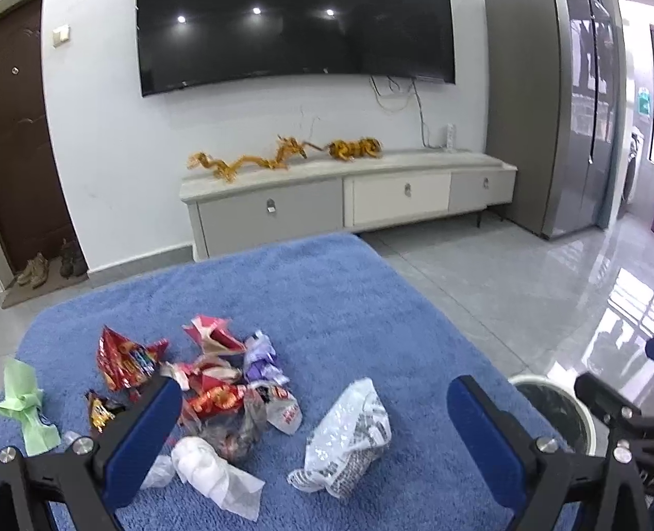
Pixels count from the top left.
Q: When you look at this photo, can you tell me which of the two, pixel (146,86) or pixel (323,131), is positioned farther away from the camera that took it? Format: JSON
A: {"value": "pixel (323,131)"}
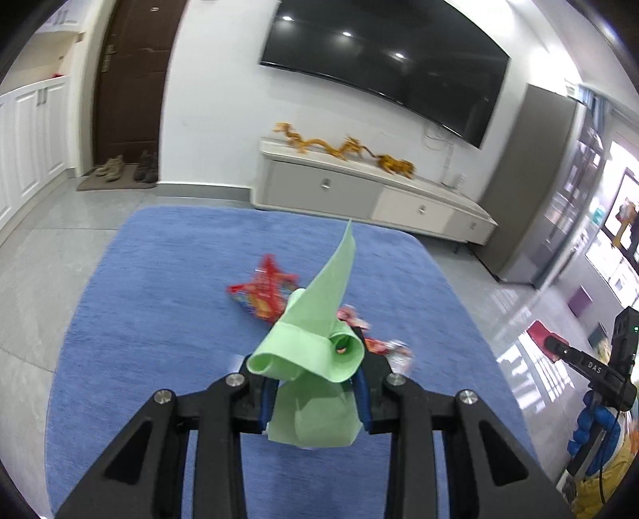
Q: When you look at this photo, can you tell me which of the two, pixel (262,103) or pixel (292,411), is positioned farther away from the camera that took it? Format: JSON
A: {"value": "pixel (262,103)"}
